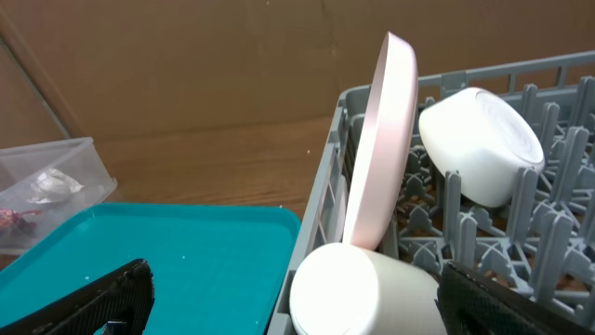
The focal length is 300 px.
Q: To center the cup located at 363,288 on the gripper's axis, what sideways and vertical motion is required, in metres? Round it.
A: Right by 0.03 metres, then down by 0.05 metres.
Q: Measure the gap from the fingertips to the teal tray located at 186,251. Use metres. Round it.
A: 0.32 metres.
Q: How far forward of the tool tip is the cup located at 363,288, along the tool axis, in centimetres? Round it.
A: 4 centimetres.
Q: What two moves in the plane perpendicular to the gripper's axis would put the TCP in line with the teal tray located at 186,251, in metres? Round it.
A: Left by 0.14 metres, then down by 0.18 metres.
